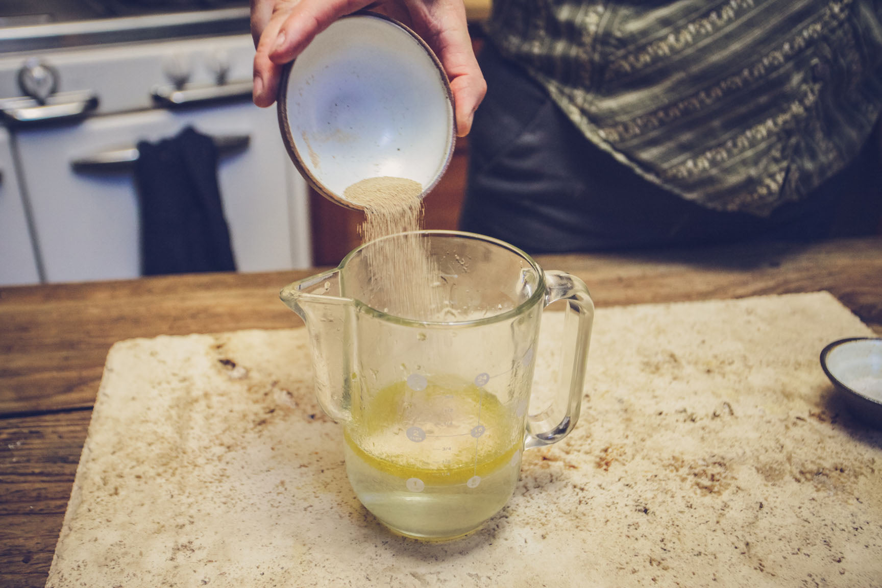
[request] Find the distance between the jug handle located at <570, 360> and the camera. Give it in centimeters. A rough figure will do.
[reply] About 49 centimeters
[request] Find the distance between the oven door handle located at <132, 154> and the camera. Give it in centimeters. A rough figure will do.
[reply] About 99 centimeters
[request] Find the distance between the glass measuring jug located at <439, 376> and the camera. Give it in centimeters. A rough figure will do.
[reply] About 45 centimeters
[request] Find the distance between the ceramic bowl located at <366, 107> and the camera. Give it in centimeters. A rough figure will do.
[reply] About 53 centimeters
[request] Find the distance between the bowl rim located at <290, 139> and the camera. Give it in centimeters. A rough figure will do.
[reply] About 49 centimeters
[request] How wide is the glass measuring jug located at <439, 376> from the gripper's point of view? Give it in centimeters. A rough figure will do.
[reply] About 16 centimeters
